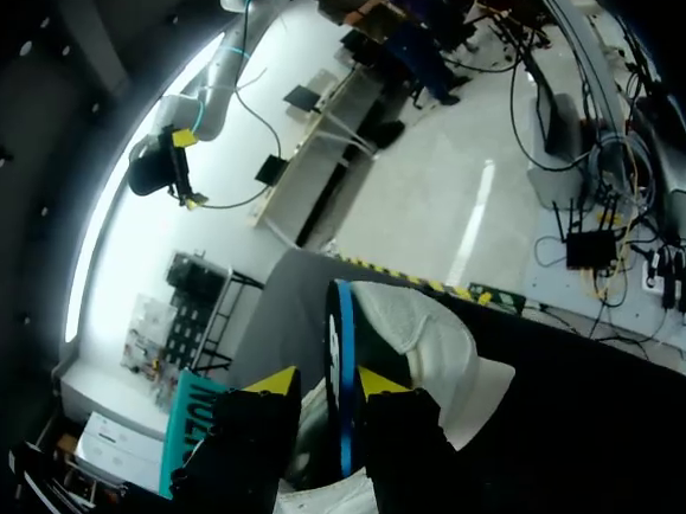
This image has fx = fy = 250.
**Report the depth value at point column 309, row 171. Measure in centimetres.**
302.9

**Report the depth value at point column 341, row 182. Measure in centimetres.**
315.1

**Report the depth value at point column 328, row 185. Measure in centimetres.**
314.9

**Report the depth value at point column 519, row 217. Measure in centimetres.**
93.2

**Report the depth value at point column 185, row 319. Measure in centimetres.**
224.0

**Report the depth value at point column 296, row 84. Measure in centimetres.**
274.4

